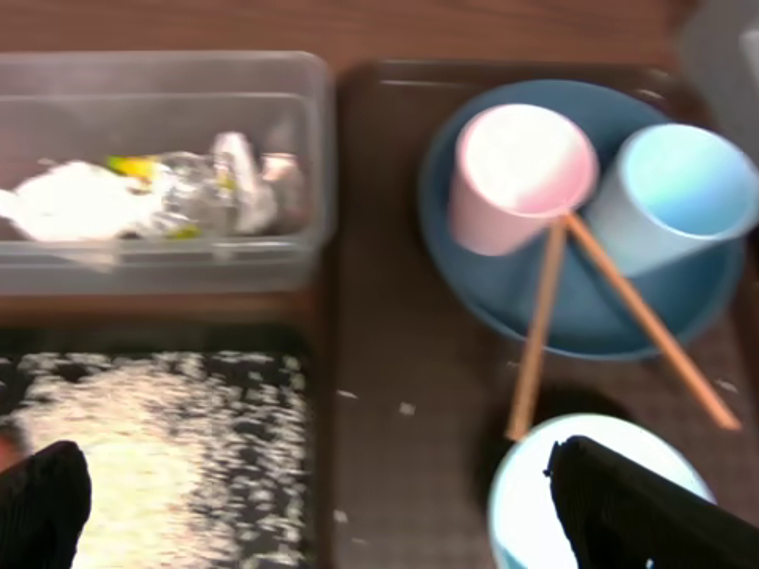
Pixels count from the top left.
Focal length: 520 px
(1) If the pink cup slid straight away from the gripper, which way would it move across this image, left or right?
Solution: Right
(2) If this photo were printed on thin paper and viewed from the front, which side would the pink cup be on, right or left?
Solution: Right
